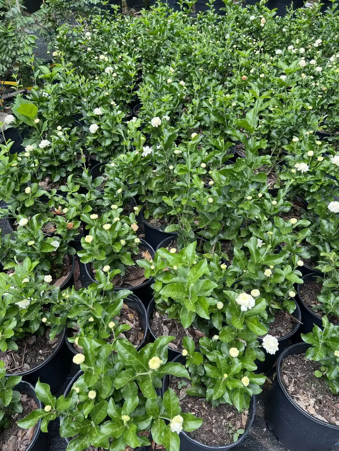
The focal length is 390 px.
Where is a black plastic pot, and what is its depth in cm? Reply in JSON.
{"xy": [131, 304], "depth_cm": 130.1}
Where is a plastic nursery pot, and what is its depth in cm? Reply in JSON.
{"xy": [202, 446], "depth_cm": 97.2}
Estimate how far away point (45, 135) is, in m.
1.719
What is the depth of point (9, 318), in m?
1.072
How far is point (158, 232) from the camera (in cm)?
153.9
